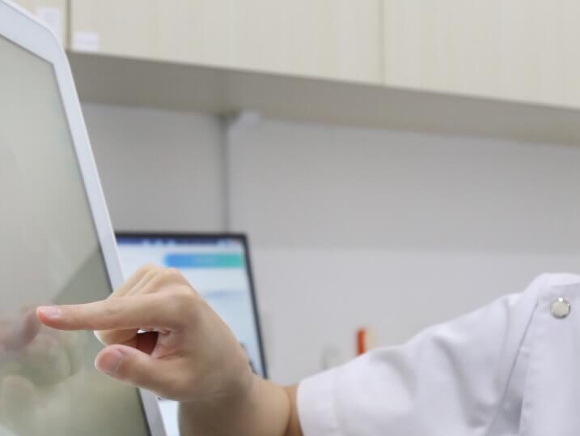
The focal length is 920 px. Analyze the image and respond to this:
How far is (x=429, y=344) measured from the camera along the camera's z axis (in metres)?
1.00

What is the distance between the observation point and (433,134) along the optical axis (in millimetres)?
2147

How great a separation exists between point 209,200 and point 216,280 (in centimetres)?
27

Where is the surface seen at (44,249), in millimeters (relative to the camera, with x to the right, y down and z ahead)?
(-175, 23, 654)

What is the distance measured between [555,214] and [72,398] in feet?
6.17

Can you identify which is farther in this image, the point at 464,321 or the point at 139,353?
the point at 464,321

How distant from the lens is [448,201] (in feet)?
7.07

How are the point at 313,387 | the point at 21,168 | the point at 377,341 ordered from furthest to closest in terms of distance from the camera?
the point at 377,341
the point at 313,387
the point at 21,168

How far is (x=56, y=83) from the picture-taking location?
73cm

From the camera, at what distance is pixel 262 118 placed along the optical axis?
194cm

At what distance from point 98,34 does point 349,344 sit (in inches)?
35.7

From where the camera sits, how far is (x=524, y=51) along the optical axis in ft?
5.97

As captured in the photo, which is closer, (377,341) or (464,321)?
(464,321)

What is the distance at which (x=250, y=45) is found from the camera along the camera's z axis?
1.53 m

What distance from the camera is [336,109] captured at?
185cm

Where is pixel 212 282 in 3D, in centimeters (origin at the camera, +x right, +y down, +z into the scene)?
(-14, 12, 168)

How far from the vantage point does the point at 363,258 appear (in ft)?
6.69

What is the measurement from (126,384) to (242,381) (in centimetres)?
17

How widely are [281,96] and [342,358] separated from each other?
0.60 m

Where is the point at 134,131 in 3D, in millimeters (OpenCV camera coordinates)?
(-309, -171, 1832)

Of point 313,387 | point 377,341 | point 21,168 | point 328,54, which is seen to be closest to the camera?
point 21,168

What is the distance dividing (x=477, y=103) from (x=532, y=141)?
0.50 m
